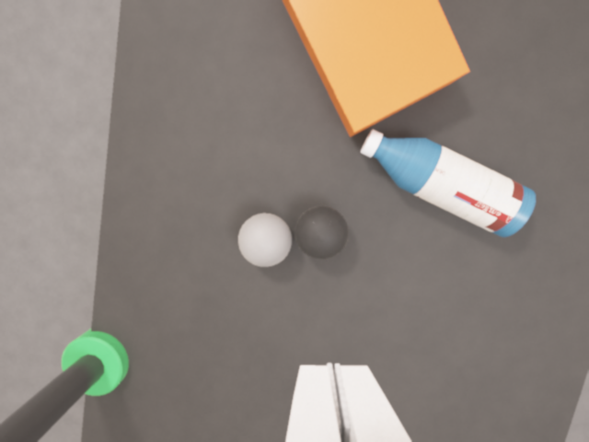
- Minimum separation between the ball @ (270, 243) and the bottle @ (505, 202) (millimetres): 125
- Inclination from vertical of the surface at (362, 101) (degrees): 90
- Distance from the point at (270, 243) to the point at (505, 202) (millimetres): 266
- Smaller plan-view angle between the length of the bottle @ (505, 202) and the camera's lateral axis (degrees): 26
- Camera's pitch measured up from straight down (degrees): 9
